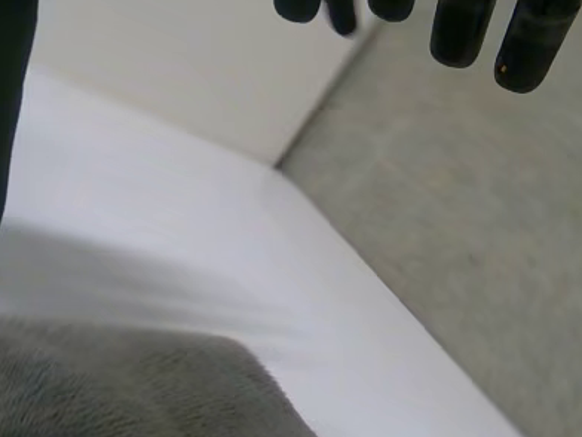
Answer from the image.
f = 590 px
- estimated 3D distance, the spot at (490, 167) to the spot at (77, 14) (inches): 20.1
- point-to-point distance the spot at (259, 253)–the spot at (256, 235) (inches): 1.7
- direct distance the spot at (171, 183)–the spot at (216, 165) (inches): 6.1
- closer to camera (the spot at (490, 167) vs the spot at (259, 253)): spot at (259, 253)
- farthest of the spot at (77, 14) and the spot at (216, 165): spot at (216, 165)
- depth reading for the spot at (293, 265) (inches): 24.3
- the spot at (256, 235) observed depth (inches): 24.6
